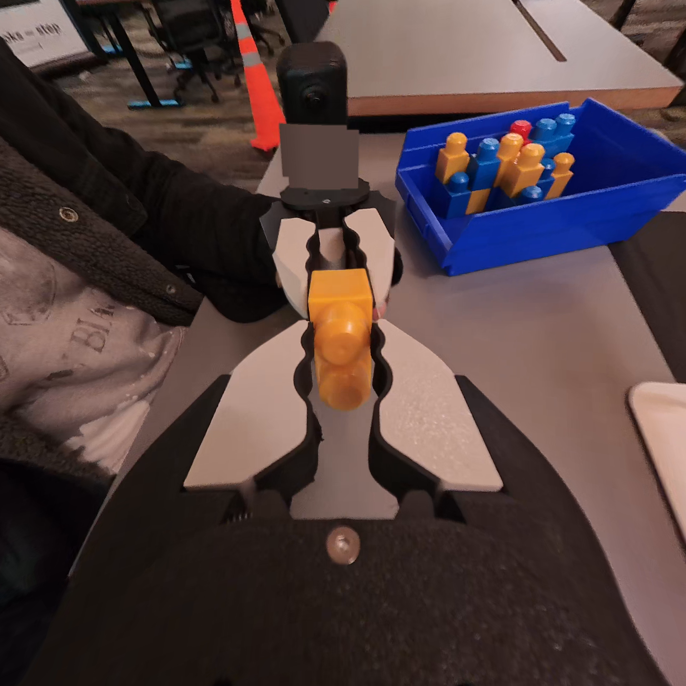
Find the distance between the grey table seen at (501, 352) and the camera. Answer: 32.9 cm
how far the grey table seen at (501, 352) from pixel (13, 94) Answer: 52.5 cm
please estimate depth for pixel (577, 365) Answer: 31.5 cm
Depth of pixel (146, 391) minus depth of pixel (39, 524)? Answer: 8.2 cm
between pixel (657, 606) and pixel (205, 624) which is further from camera Answer: pixel (657, 606)
From the camera's point of view, is pixel (216, 649) or pixel (13, 94) farther away? Answer: pixel (13, 94)
Between pixel (657, 606) and pixel (39, 524), how far is it? Answer: 49.5 cm
